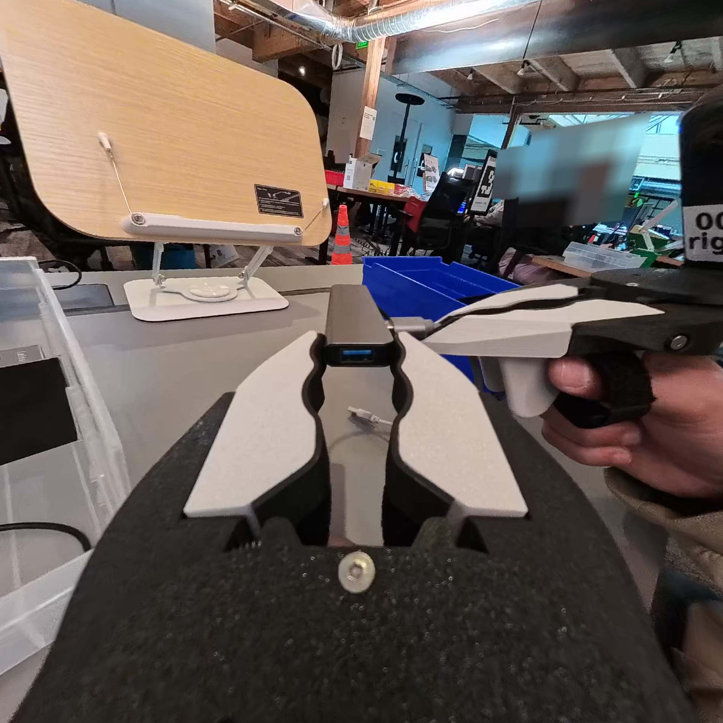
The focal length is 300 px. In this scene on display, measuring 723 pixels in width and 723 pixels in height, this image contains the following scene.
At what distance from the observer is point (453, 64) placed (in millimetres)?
4188

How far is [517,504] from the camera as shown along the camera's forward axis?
63 millimetres

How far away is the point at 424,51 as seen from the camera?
4.475 m

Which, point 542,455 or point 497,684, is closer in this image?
point 497,684

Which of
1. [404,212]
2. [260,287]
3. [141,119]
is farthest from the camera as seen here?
[404,212]

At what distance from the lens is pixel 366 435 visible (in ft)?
0.970

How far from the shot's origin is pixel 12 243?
91.51 inches

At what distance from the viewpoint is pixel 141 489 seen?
2.58 inches

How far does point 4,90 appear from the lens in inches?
112.20

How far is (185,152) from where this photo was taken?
369 mm

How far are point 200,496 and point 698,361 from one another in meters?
0.215

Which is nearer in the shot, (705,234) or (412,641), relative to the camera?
(412,641)

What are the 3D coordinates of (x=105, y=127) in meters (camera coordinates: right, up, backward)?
(-0.273, 0.250, -0.324)

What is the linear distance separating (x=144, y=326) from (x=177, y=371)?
0.118 meters

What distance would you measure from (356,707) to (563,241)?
232.8 centimetres

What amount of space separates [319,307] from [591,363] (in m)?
0.461

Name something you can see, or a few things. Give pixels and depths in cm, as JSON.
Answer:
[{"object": "bench", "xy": [188, 352], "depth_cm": 36.5}, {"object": "wooden stand", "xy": [164, 129], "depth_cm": 35.6}]

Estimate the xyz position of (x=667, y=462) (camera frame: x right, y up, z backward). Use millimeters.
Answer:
(177, -59, -175)
